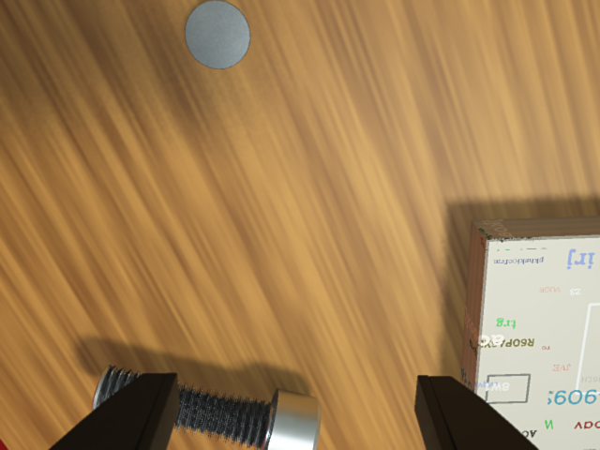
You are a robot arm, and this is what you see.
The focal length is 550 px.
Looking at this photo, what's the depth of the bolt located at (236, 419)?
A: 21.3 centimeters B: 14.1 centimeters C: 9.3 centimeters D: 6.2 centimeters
A

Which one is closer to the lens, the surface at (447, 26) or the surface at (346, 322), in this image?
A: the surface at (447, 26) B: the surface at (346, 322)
A

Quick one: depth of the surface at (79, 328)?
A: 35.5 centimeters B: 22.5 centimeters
B

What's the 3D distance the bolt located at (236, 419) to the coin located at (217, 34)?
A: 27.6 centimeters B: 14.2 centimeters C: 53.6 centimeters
B

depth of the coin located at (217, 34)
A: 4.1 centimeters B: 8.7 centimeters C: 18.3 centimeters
C

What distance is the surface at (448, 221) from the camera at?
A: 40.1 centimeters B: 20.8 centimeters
B

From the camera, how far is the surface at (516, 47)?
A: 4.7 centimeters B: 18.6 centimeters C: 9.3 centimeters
B

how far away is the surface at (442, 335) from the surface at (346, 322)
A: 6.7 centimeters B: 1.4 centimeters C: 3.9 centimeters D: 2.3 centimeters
C

